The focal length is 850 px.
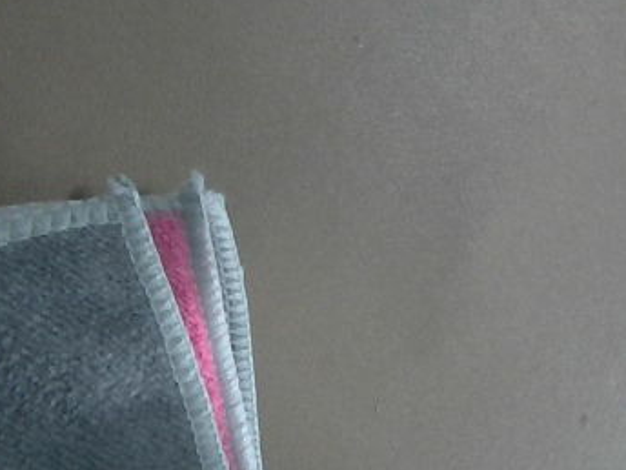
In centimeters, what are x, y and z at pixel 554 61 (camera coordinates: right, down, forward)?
(7.2, -5.2, 25.1)

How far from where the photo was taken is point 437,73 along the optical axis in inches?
9.36

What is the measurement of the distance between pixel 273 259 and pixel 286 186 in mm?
19

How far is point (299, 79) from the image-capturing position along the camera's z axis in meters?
0.224

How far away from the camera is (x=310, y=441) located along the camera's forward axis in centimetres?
22.4

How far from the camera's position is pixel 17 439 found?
18.4cm

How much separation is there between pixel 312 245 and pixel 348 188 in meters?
0.018

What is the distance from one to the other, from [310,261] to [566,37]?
105 millimetres

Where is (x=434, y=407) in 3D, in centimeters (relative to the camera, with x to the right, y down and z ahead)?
(3.4, 4.8, 23.7)

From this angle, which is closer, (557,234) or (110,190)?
(110,190)

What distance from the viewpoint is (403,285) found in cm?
23.4

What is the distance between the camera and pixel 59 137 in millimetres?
203

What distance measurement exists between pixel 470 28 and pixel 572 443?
126 mm

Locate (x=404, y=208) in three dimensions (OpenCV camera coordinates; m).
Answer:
(0.025, -0.007, 0.234)

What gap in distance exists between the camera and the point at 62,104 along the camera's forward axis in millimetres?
203

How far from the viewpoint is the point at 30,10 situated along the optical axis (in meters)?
0.201

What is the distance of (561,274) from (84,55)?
148mm

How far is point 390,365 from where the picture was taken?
0.232 m

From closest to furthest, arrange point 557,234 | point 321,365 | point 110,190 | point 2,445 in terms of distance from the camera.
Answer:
1. point 2,445
2. point 110,190
3. point 321,365
4. point 557,234

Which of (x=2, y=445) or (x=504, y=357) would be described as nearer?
(x=2, y=445)

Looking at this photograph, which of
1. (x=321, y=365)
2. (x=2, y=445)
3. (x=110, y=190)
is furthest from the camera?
(x=321, y=365)

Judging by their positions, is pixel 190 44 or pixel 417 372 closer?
pixel 190 44

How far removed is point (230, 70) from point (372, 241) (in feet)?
0.194
